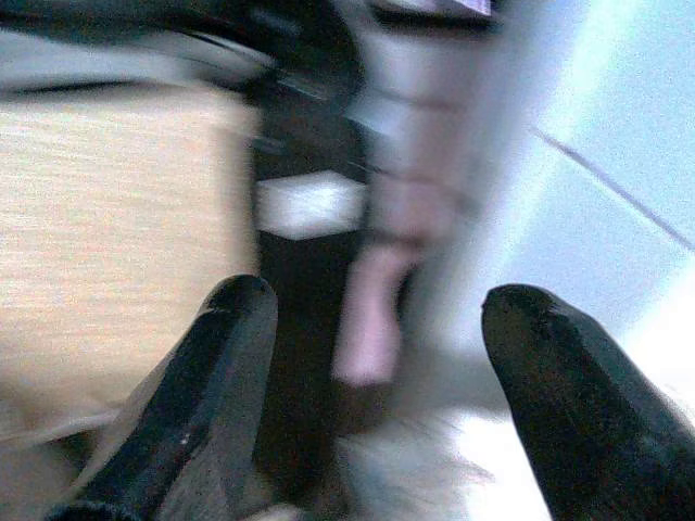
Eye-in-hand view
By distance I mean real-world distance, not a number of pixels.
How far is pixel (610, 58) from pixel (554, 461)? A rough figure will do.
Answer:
220 mm
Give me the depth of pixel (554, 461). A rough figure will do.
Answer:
73 mm
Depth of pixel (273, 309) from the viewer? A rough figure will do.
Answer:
97 mm
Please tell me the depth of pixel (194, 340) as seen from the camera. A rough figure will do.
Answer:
69 mm
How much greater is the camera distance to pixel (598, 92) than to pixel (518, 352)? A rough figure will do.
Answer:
142 mm
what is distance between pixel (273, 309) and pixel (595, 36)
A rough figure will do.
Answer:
227 mm
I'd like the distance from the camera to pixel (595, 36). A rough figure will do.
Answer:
223 mm
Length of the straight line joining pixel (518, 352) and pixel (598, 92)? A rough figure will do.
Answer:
200 mm
